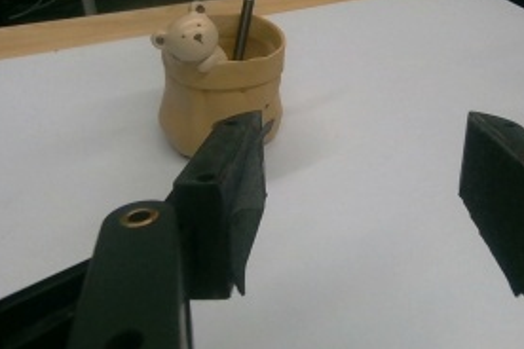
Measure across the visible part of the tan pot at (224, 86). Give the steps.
True size ≈ 7.3 cm
Opposite edges: (165, 82), (282, 69)
Size in pixels = √((282 − 165)² + (82 − 69)²) = 118 px
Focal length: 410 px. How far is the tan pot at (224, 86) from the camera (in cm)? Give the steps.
Distance = focal length × true size / size in pixels = 410 × 7.3 / 118 = 25.4 cm
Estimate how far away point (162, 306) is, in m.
0.05
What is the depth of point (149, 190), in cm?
25.4
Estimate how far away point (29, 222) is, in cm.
22.3
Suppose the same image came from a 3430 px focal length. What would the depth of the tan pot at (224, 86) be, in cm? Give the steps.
Distance = focal length × true size / size in pixels = 3430 × 7.3 / 118 = 212.2 cm
